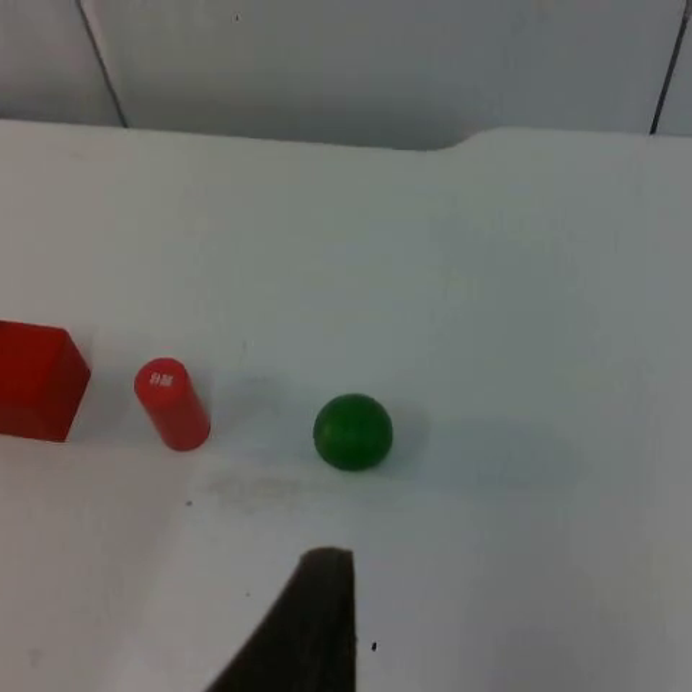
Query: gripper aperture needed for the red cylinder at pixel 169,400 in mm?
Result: 26 millimetres.
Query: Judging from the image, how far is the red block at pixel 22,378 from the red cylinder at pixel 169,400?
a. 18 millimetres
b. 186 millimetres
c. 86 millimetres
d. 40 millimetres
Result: c
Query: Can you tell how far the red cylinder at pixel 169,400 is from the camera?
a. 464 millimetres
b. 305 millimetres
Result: a
